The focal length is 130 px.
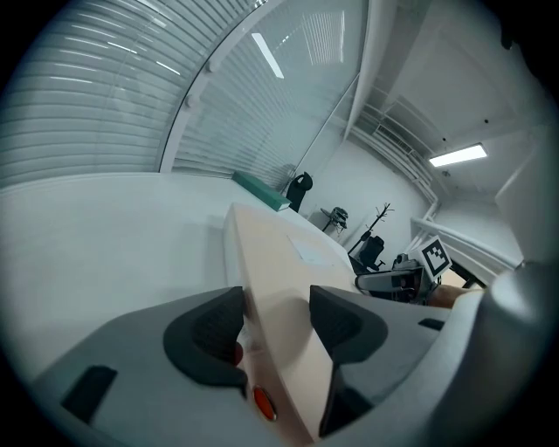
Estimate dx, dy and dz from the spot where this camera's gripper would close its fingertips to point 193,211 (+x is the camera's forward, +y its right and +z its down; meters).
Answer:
(0.122, -0.176, -0.077)

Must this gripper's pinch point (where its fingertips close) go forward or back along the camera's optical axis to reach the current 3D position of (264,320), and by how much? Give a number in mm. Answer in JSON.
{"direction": "back", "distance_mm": 36}

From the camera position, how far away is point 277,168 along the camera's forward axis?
0.874 metres

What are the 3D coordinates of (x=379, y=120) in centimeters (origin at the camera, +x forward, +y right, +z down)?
(207.0, 224.7, -230.2)

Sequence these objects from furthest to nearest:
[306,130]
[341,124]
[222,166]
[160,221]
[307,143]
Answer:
[341,124] → [307,143] → [306,130] → [222,166] → [160,221]

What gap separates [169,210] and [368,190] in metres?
3.733

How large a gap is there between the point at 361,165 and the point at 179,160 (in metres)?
3.676

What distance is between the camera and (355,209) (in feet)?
10.069

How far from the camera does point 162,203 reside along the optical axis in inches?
7.70

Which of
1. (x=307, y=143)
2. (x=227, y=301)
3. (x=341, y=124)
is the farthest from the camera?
(x=341, y=124)

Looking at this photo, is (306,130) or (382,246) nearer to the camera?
(306,130)

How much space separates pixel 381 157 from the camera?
265.2 centimetres

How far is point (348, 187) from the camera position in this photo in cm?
301.7

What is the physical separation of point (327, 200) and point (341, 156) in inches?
46.21

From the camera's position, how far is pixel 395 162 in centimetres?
237.1

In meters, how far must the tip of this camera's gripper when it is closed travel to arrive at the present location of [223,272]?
0.103

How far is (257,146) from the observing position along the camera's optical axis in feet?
1.818

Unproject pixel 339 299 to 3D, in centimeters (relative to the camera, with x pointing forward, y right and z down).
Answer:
(6.6, 3.5, 4.4)

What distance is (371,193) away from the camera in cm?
289.5

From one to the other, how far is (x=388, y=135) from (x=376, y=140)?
30.8 centimetres

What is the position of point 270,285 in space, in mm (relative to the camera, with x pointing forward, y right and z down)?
(99, -7, 50)

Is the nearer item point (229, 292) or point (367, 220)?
point (229, 292)

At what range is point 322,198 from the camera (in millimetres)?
3228

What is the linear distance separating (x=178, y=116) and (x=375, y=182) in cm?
380.4

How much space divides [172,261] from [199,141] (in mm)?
351

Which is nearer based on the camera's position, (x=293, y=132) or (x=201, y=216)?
(x=201, y=216)

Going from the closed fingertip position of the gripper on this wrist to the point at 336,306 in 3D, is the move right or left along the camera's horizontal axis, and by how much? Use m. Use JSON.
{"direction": "right", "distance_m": 0.025}
